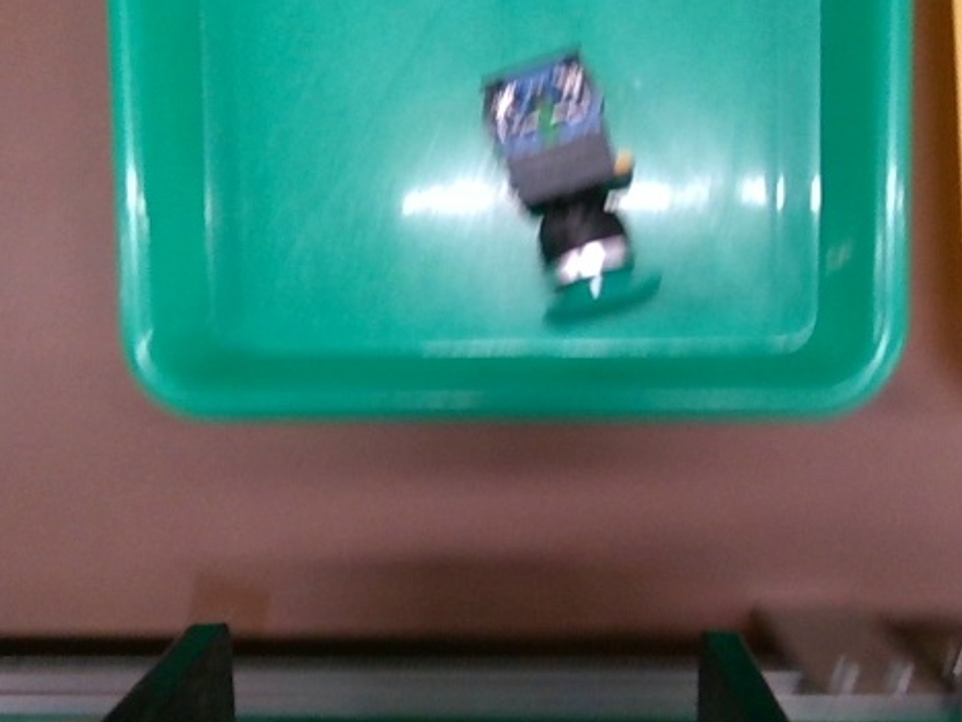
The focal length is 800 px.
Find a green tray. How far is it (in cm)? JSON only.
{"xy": [329, 254], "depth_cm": 27.8}
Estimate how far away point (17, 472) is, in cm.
29.3
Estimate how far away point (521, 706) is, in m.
0.21
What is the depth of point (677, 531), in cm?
27.6
